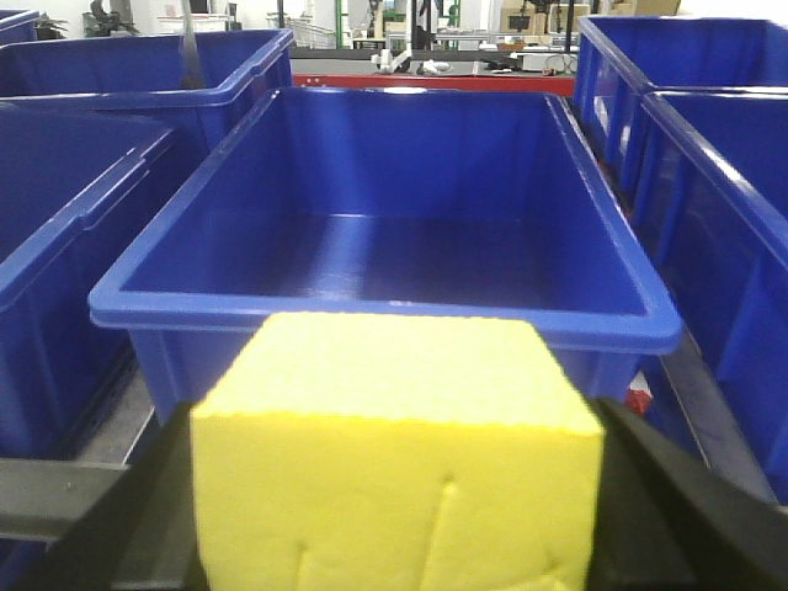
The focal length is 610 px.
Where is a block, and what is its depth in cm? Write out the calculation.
Location: (376, 452)
Edge pixels: (192, 451), (601, 451)
Size in the image = 601 - 192 = 409 px
Real size ≈ 5.1 cm
Distance from the camera = focal length · real size / size in the image = 610 · 5.1 / 409 = 7.6 cm
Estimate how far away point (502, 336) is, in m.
0.100
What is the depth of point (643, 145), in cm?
75.4
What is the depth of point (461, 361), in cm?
8.9
